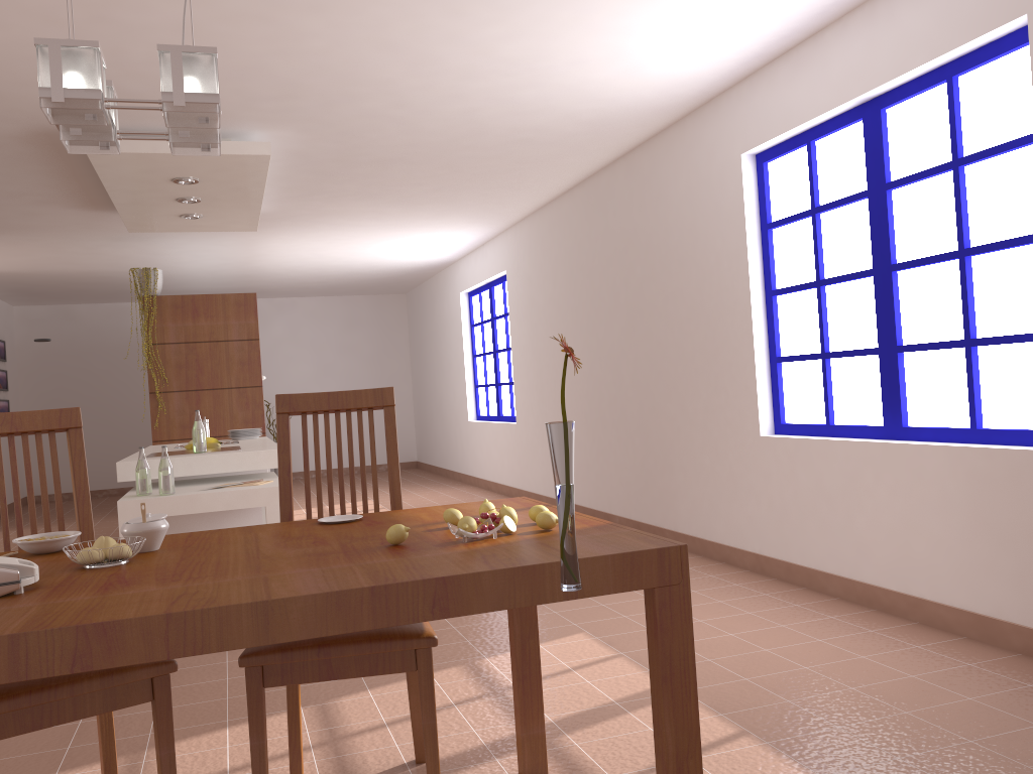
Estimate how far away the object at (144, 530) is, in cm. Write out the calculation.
Edge pixels: (120, 528), (168, 528)
Actual span ≈ 10.3 cm
Apparent span = 168 − 120 = 48 px
Focal length ≈ 890 px
Distance from the camera = focal length × actual span / apparent span = 890 × 10.3 / 48 = 191.0 cm
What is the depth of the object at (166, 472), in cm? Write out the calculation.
Edge pixels: (166, 446), (166, 494)
Actual span ≈ 22.9 cm
Apparent span = 494 − 446 = 48 px
Distance from the camera = focal length × actual span / apparent span = 890 × 22.9 / 48 = 424.6 cm
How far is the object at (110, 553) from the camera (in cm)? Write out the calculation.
Edge pixels: (62, 551), (143, 545)
Actual span ≈ 15.9 cm
Apparent span = √((143 − 62)² + (551 − 545)²) = 81 px
Distance from the camera = focal length × actual span / apparent span = 890 × 15.9 / 81 = 174.7 cm
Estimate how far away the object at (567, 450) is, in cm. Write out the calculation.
Edge pixels: (566, 339), (574, 591)
Actual span ≈ 35.6 cm
Apparent span = √((574 − 566)² + (591 − 339)²) = 252 px
Distance from the camera = focal length × actual span / apparent span = 890 × 35.6 / 252 = 125.7 cm
